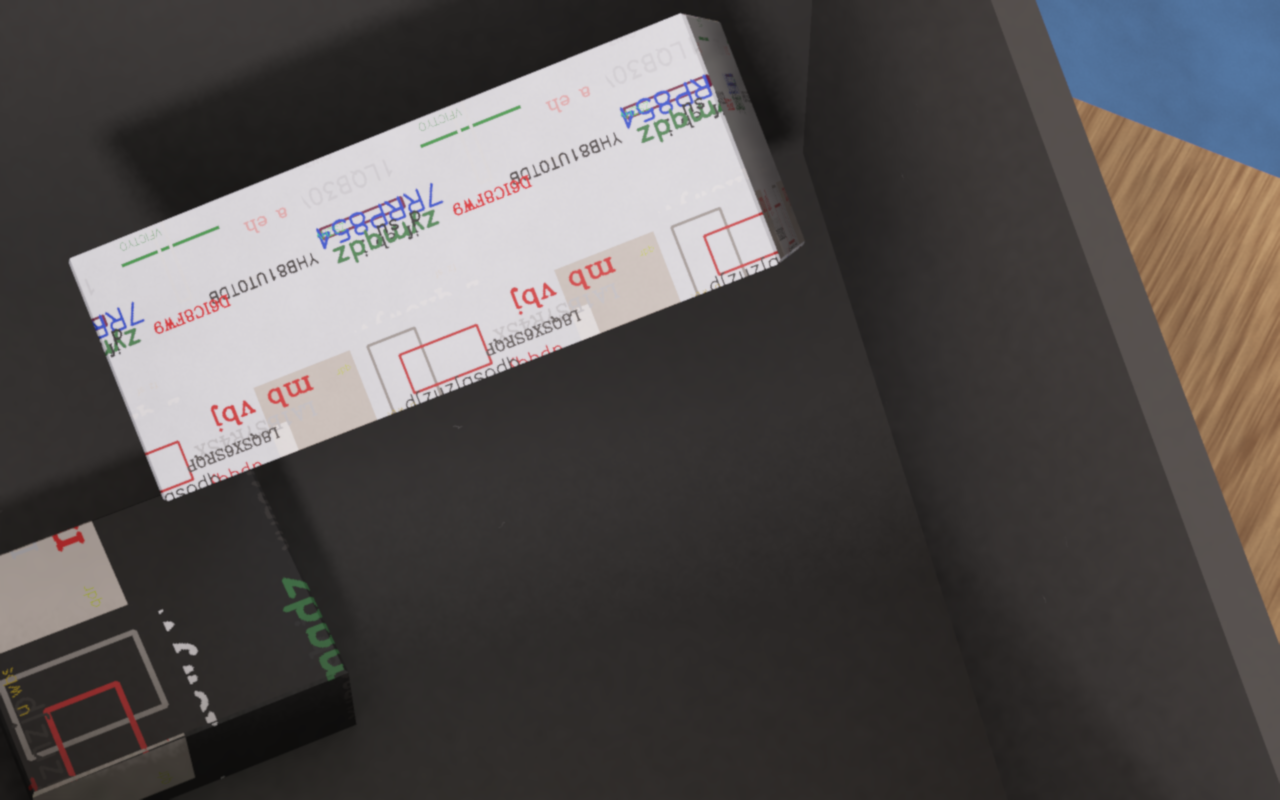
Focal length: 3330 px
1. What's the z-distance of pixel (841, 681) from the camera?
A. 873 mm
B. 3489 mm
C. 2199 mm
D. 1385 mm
A.
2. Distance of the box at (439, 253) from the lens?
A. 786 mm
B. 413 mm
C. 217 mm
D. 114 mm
A.
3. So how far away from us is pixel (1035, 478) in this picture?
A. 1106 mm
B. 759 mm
B.
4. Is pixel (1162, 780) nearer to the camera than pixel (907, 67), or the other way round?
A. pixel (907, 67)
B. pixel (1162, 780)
B.
